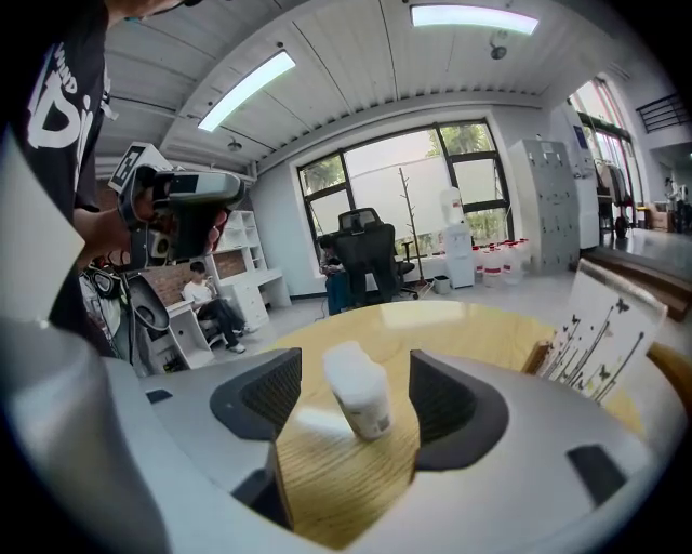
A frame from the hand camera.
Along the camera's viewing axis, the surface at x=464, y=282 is 197 centimeters out.
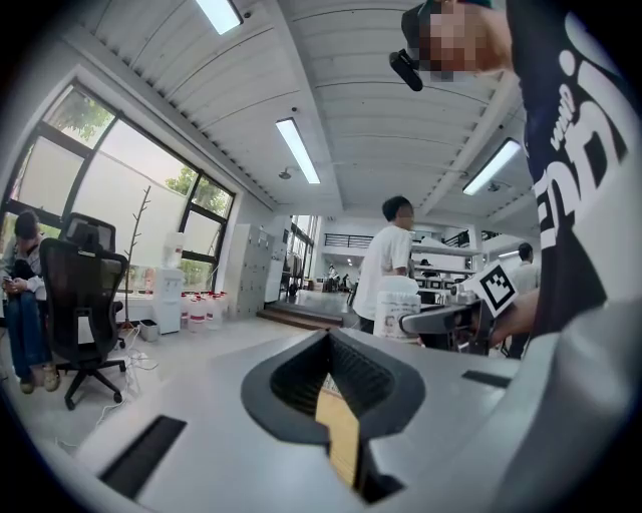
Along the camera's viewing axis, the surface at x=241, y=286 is 260 centimeters out.
